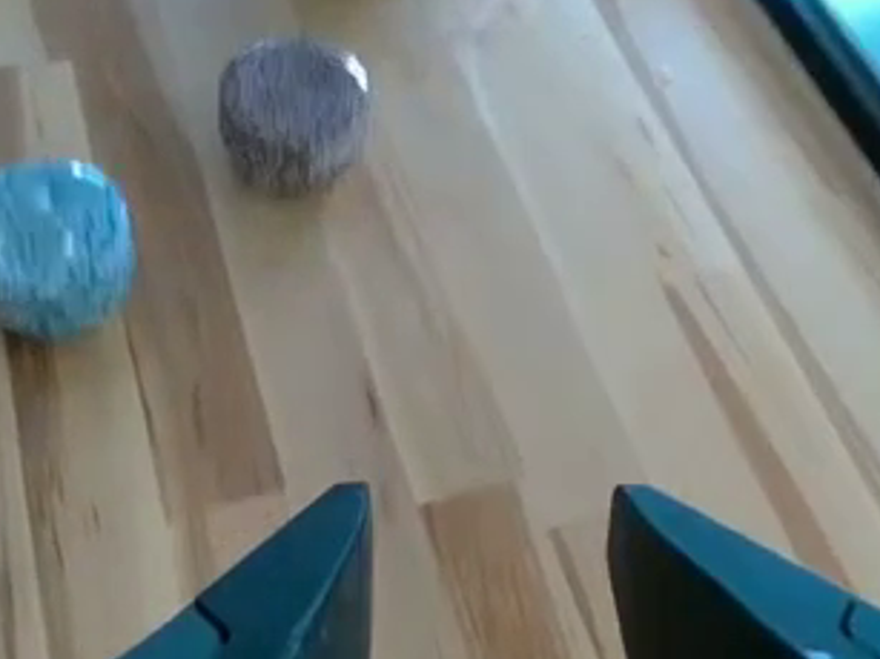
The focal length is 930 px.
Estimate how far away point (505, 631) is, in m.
0.325
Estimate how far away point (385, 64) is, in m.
0.453
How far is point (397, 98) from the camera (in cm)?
44.2
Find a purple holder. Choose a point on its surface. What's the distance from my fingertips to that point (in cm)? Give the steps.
Where the fingertips would meet: pixel (509, 517), depth ≈ 10.9 cm
Purple holder: pixel (293, 116), depth ≈ 37.6 cm
Forward = object depth - fingertip depth = 37.6 - 10.9 = 26.7 cm
Right of the fingertips ≈ -6.1 cm
Down from the fingertips ≈ -11.7 cm
Total distance = sqrt(forward^2 + right^2 + down^2) = sqrt(26.7^2 + (-6.1)^2 + (-11.7)^2) = 29.8 cm
